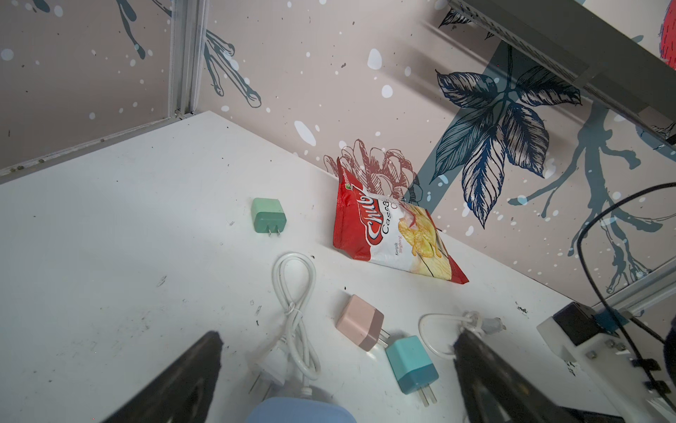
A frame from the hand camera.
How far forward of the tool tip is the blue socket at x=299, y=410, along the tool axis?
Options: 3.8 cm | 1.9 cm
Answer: 3.8 cm
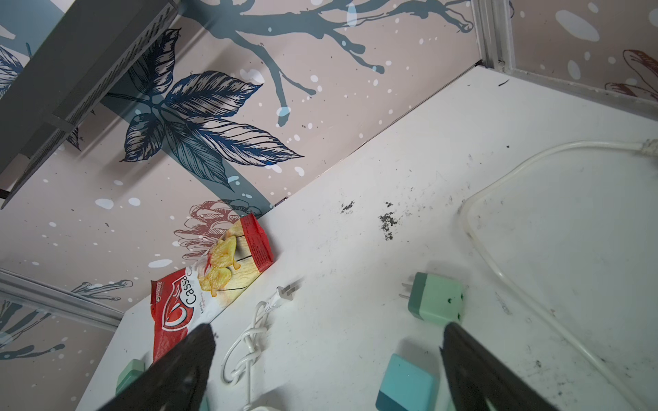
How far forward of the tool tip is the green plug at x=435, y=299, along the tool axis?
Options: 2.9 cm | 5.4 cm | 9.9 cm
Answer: 9.9 cm
